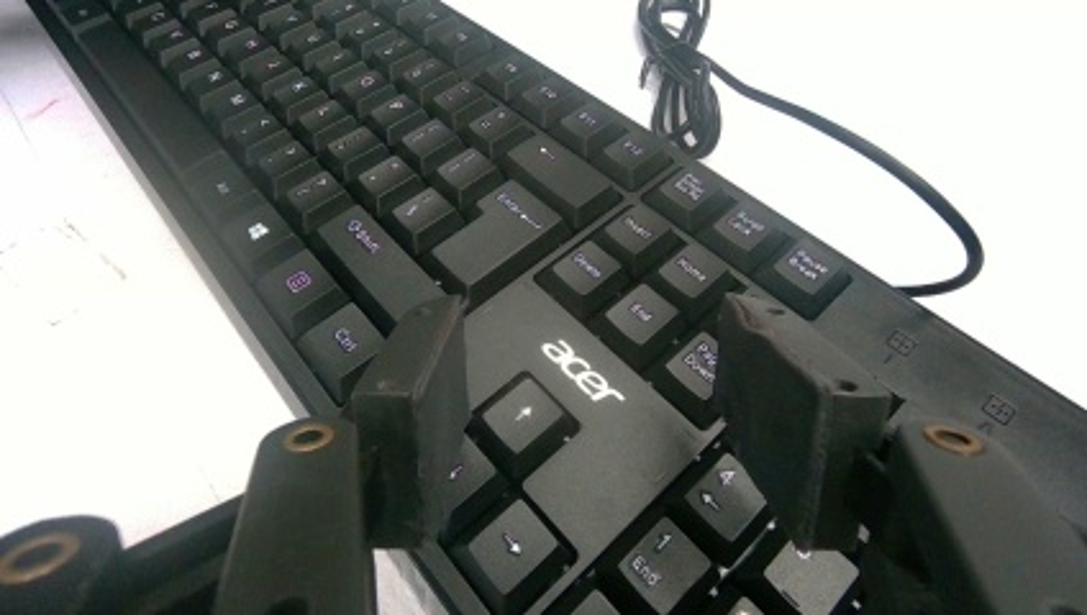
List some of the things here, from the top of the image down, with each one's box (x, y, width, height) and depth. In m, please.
black keyboard: [31, 0, 1056, 615], 0.169 m
black coiled cable: [638, 0, 346, 297], 0.200 m

